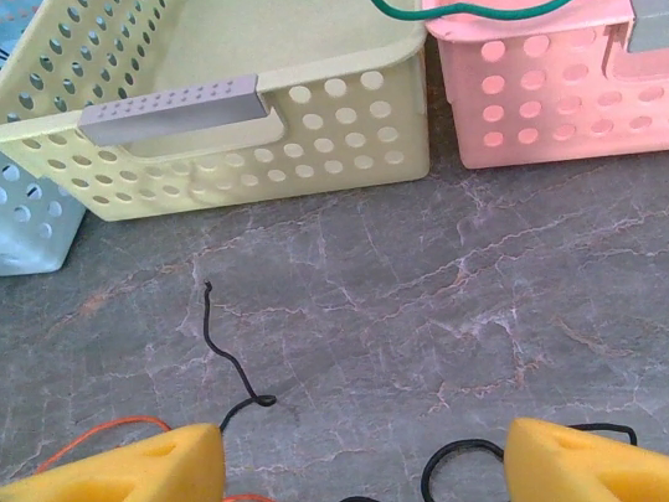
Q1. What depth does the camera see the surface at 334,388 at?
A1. 20.0 cm.

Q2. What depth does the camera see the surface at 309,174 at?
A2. 24.0 cm.

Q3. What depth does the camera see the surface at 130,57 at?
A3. 33.4 cm.

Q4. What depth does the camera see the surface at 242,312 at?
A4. 23.4 cm.

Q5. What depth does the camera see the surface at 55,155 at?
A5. 23.5 cm.

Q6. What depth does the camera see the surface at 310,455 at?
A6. 18.9 cm.

